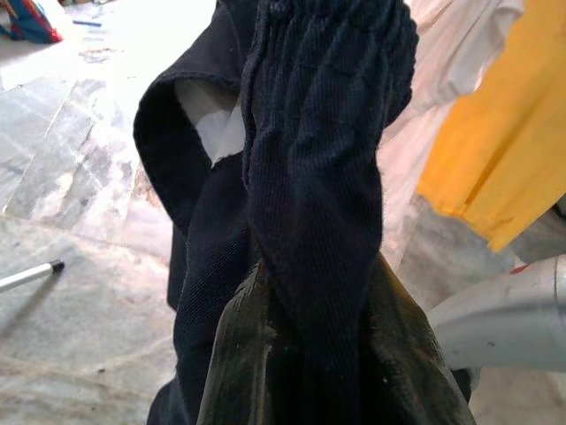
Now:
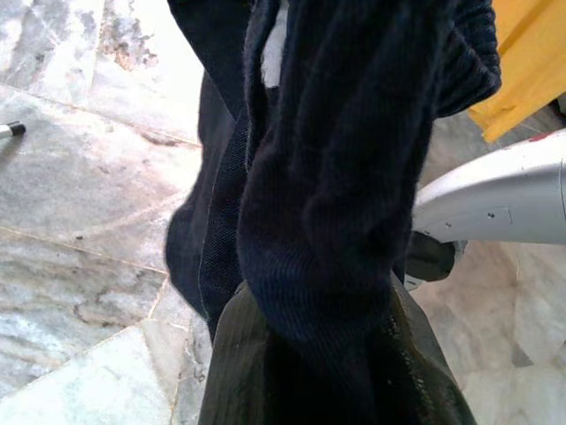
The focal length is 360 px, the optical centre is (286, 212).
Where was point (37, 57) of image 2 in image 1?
[82, 202]
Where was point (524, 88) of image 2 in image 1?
[517, 202]
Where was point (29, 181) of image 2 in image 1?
[61, 315]
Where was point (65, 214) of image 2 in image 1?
[90, 346]
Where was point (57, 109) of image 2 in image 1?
[94, 245]
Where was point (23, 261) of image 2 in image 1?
[45, 399]
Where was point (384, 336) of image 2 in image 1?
on the gripper
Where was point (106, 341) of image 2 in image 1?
out of view
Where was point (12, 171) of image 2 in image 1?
[48, 306]
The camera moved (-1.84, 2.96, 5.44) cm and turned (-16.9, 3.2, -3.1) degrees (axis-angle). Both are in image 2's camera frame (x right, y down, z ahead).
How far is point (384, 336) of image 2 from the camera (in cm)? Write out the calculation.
Match in image 1: it moves with the camera, so can't triangulate
Estimated depth ≈ 6.0 cm
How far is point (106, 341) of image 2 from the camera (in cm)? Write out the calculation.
Match in image 1: out of view, so can't triangulate
Estimated depth ≈ 65.6 cm
